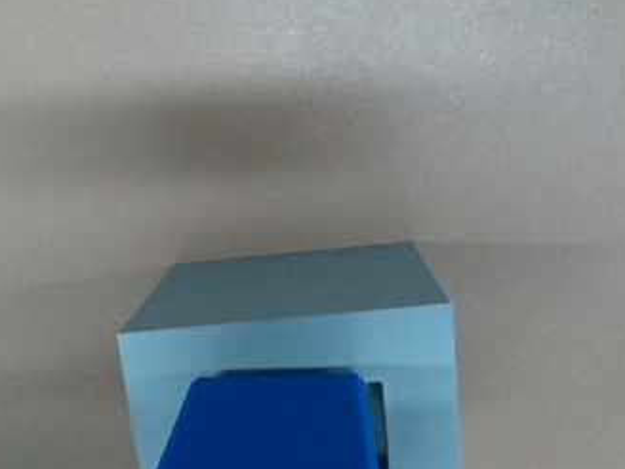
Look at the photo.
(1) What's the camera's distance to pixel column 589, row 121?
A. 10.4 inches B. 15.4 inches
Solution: A
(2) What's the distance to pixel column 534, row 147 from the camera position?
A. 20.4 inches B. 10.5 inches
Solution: B
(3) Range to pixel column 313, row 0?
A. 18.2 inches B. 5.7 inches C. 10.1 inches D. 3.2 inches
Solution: C
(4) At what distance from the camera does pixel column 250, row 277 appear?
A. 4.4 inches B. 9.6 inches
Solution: B
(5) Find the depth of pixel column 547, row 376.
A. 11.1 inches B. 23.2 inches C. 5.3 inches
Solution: A
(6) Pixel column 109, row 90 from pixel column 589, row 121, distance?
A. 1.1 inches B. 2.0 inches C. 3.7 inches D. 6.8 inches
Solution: D
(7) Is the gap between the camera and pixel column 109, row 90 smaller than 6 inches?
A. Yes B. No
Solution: B
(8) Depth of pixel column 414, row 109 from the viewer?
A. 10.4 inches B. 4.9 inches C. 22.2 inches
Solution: A
